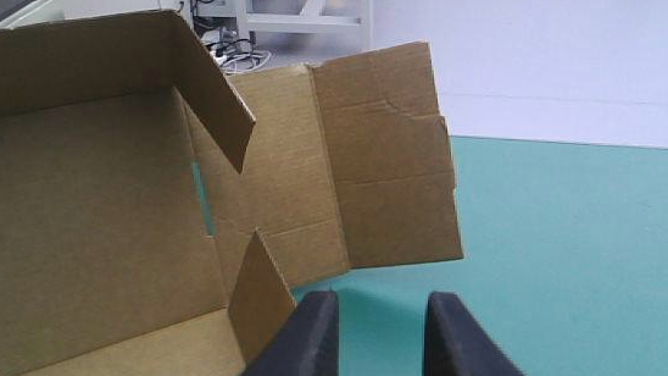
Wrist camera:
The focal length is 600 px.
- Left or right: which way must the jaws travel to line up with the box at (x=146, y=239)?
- Left.
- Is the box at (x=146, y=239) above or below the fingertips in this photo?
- Above.
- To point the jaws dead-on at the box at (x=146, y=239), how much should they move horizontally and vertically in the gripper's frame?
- 17.3 centimeters to the left, 13.3 centimeters down.
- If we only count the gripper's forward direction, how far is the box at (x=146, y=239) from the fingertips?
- 30.5 centimeters.
